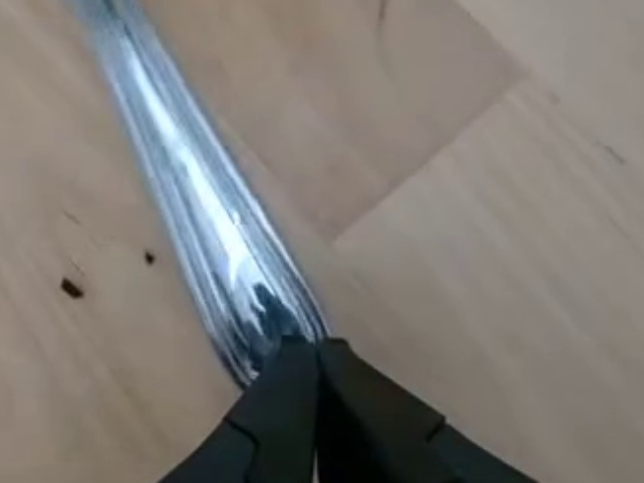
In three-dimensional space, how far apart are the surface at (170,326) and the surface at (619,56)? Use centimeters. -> 9.4
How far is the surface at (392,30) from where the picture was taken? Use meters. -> 0.122
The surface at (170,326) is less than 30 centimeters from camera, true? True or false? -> true
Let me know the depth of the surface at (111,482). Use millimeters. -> 112
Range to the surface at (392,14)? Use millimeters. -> 122
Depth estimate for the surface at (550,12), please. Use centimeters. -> 12.1
